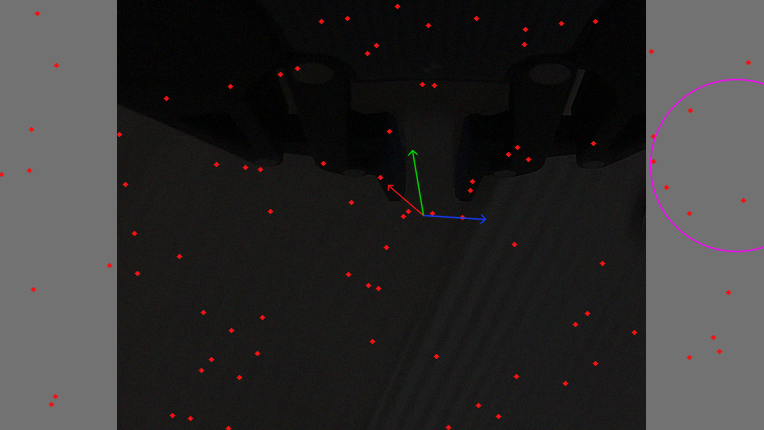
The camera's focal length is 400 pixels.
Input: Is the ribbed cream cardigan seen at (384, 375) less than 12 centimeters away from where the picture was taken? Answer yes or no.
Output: no
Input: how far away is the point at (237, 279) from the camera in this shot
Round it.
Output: about 19 centimeters
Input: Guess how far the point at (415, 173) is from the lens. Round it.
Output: about 18 centimeters
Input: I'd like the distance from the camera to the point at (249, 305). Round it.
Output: about 19 centimeters
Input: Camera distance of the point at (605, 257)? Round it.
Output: about 18 centimeters
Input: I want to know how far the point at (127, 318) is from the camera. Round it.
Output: about 18 centimeters
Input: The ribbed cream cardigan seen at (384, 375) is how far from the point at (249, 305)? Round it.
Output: about 8 centimeters
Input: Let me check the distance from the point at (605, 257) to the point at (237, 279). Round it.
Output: about 19 centimeters
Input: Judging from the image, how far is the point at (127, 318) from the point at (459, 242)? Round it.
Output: about 18 centimeters
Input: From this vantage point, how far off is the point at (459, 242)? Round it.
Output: about 18 centimeters
